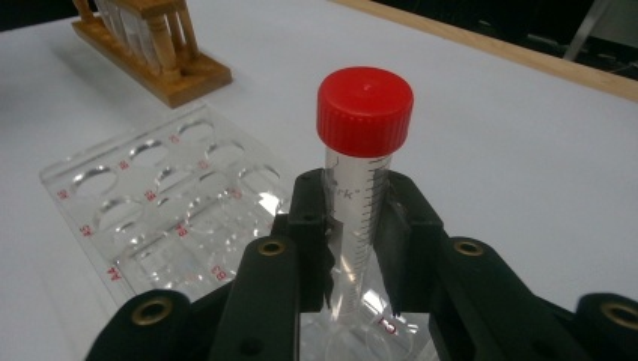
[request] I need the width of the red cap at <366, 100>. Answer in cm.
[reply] Approximately 1.6 cm.
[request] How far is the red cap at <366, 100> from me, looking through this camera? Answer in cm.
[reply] Approximately 5.6 cm.
